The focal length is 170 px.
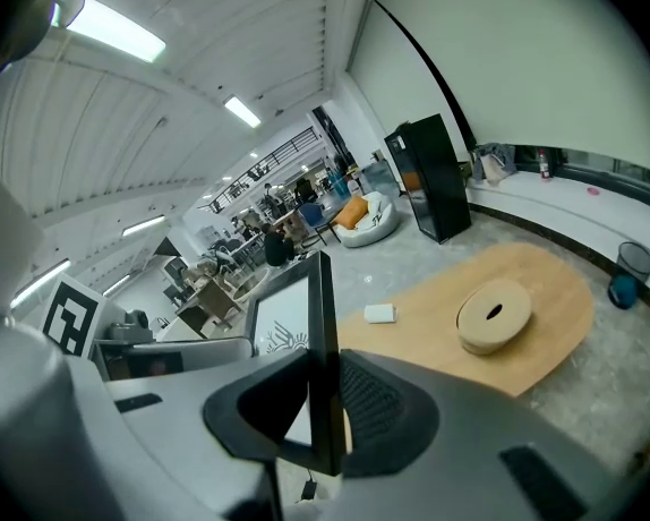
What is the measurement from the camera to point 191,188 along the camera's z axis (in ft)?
10.588

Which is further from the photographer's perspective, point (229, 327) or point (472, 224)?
point (229, 327)

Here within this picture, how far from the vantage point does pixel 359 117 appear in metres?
2.646

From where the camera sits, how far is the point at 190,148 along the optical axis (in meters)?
2.145

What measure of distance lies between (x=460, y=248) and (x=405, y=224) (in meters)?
0.893

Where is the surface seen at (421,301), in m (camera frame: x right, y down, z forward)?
(0.343, 0.144, 0.547)

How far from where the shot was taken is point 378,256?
179.2cm

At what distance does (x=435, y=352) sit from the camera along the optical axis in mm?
385

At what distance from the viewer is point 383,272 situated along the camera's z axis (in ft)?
5.030

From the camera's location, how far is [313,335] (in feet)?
0.353

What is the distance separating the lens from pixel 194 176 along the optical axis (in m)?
2.964

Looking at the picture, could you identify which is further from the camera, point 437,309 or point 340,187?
point 340,187

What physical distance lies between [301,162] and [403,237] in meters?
4.485

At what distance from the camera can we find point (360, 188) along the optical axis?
3914 millimetres

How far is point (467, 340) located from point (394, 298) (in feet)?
1.118

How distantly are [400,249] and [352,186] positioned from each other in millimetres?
2791

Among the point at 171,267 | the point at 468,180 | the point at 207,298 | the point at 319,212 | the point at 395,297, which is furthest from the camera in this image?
the point at 171,267

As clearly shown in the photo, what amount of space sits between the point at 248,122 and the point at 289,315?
3359mm

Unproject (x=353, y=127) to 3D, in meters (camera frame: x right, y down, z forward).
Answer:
(0.628, -2.896, 3.168)

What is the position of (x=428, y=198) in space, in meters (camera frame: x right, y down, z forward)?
(0.827, -0.499, 1.210)

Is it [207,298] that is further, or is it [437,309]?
[207,298]

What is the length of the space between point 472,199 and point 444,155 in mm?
660

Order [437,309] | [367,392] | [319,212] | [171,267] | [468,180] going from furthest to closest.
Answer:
[171,267]
[319,212]
[468,180]
[437,309]
[367,392]
